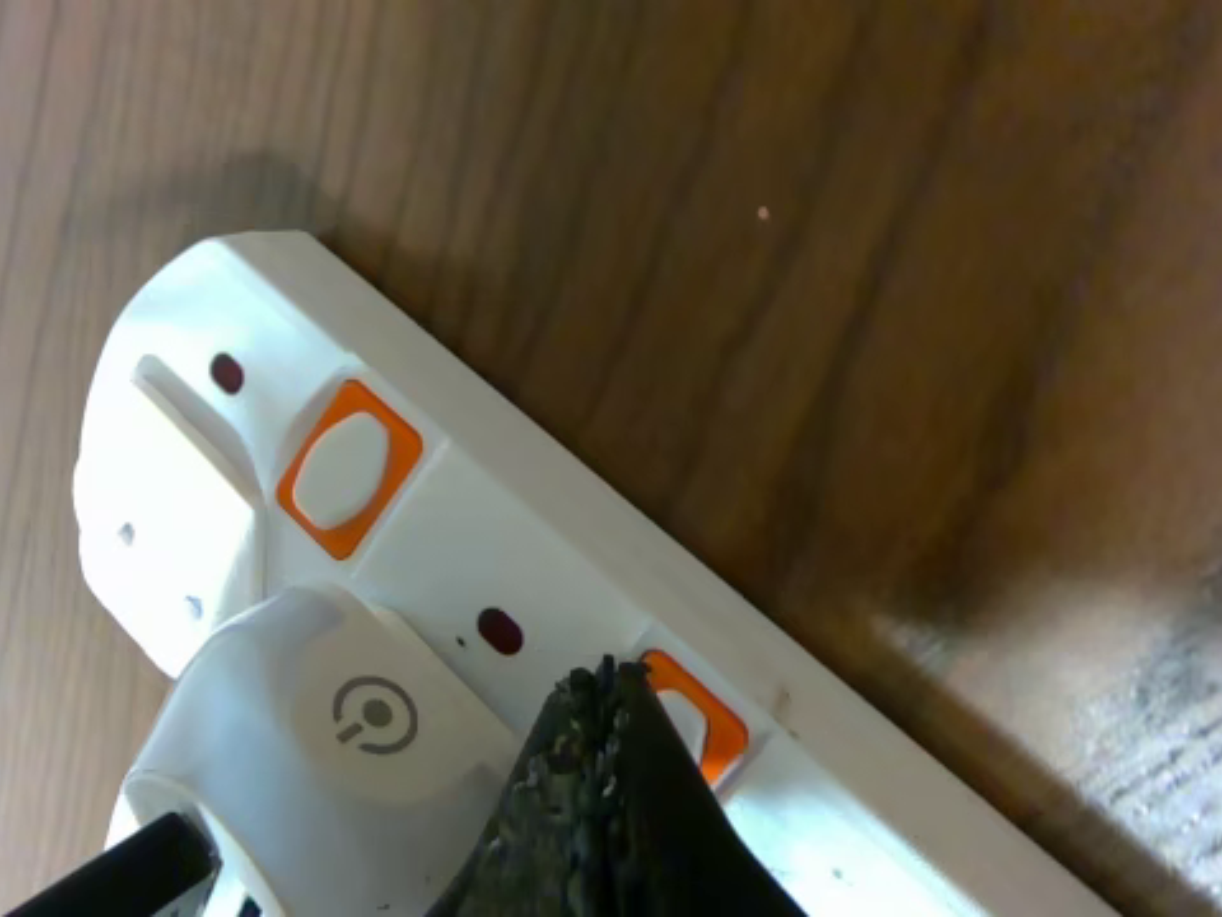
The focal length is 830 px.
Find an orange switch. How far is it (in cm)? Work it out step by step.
Pixel: (737, 734)
Endpoints: (666, 653), (732, 764)
Size in pixels = √((732 − 666)² + (764 − 653)²) = 129 px
True size ≈ 1.5 cm
Distance = focal length × true size ÷ size in pixels = 830 × 1.5 ÷ 129 = 9.7 cm
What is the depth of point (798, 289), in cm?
10.0
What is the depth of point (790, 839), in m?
0.094
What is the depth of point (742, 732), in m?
0.097
